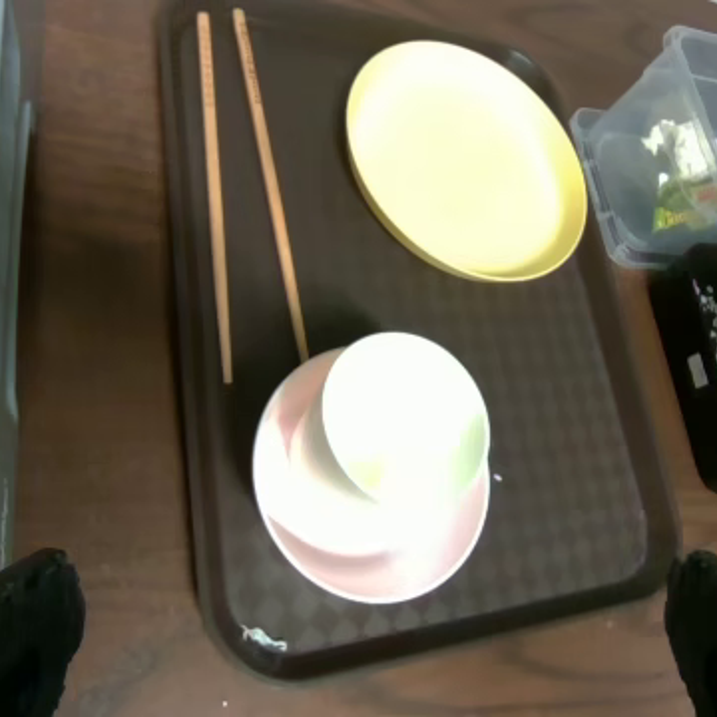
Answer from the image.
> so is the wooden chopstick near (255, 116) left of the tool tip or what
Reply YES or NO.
YES
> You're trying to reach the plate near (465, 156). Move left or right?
Right
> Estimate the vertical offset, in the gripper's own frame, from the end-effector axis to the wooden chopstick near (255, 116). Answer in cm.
3.3 cm up
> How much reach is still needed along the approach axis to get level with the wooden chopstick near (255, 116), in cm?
34.4 cm
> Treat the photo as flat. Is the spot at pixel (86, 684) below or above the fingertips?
Below
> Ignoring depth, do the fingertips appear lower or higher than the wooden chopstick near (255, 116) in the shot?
Lower
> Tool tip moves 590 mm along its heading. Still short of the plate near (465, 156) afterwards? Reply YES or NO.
NO
